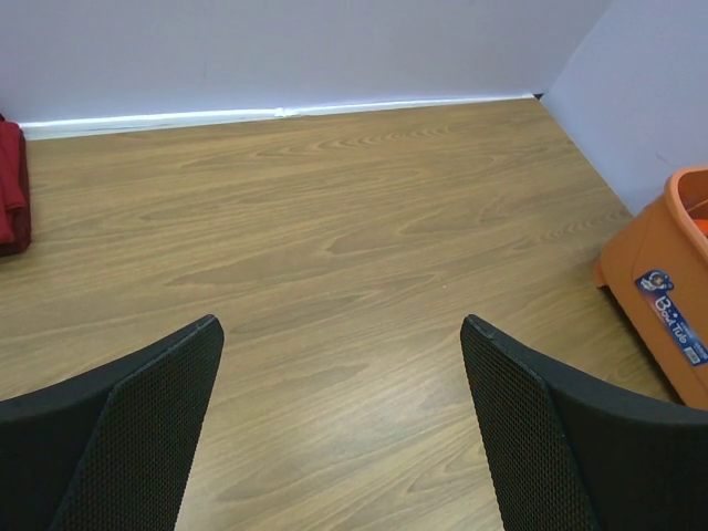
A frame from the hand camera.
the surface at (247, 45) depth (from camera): 556 millimetres
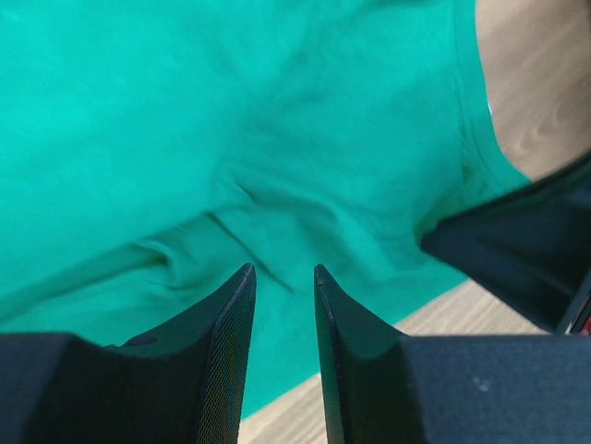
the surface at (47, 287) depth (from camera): 160 millimetres
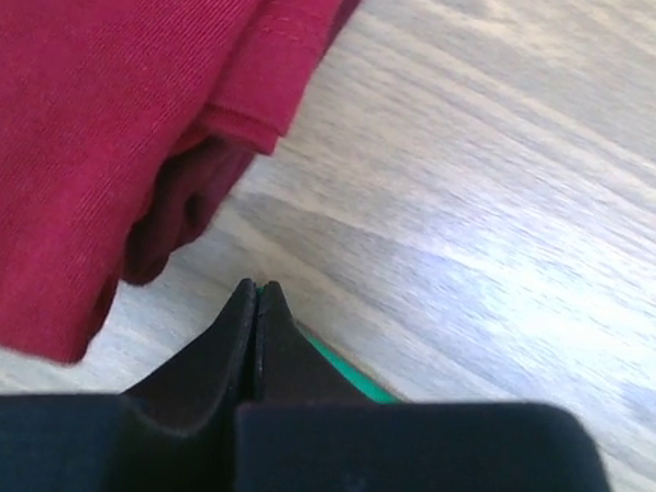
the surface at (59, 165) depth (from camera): 98 millimetres
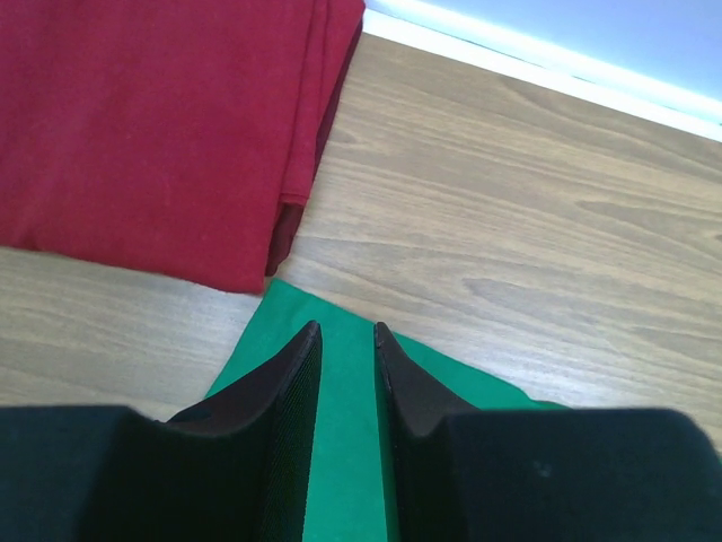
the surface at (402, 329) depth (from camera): 264 millimetres
